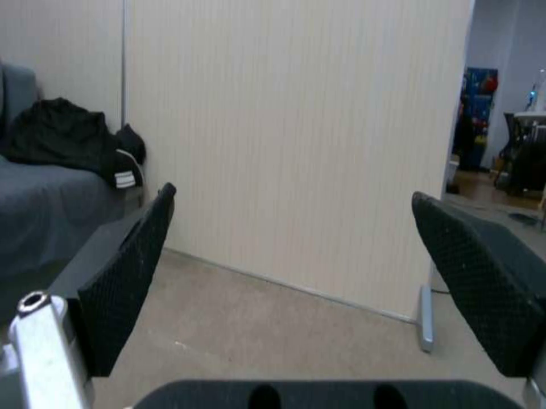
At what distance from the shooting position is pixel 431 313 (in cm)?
90.9

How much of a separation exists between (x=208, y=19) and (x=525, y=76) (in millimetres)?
6220

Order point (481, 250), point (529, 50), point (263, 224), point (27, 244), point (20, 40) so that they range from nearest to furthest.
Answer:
1. point (481, 250)
2. point (27, 244)
3. point (263, 224)
4. point (20, 40)
5. point (529, 50)

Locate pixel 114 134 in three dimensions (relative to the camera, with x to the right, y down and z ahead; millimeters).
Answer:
(-725, -237, 1250)

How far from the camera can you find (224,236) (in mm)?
1172

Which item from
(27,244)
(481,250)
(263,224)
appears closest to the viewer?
(481,250)

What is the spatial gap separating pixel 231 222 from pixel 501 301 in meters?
1.106

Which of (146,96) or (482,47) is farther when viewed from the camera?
(482,47)

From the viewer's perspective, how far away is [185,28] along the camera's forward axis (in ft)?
3.593

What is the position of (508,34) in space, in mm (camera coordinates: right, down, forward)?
(4298, -2342, 5068)

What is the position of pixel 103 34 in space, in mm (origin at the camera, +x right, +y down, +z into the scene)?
(-744, -554, 1196)

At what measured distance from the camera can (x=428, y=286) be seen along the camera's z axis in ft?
3.175

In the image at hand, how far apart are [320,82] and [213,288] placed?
68.4 centimetres

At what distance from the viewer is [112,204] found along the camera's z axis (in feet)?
3.429

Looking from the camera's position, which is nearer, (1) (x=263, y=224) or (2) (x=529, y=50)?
(1) (x=263, y=224)

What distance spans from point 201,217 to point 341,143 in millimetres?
621

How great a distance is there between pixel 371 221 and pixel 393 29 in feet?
1.598

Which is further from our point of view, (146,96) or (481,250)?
(146,96)

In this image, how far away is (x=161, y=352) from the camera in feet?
2.436

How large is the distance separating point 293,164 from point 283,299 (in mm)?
379

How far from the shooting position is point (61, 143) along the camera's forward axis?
3.431 feet

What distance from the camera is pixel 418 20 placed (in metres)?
0.881

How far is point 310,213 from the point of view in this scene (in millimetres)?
1055
